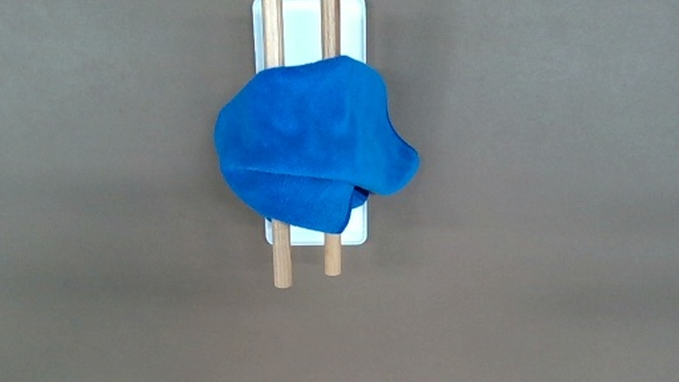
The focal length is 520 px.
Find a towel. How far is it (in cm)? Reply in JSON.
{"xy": [308, 141], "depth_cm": 38.0}
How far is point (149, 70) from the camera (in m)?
0.495
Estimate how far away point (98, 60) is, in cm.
49.2
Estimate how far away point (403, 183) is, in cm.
48.7
